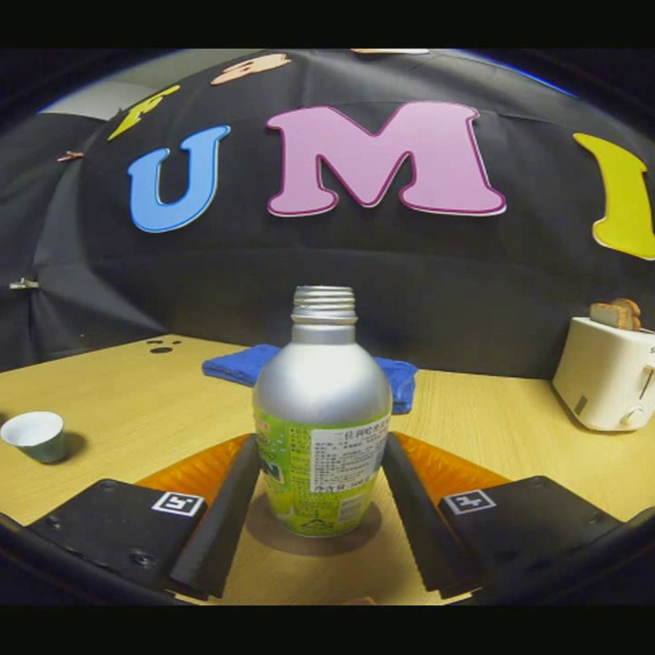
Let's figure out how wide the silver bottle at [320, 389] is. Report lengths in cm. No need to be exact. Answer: 6 centimetres or so.
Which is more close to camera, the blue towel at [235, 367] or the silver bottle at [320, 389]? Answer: The closer one is the silver bottle.
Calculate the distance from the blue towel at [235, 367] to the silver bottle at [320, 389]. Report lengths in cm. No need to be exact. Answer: Roughly 29 centimetres.
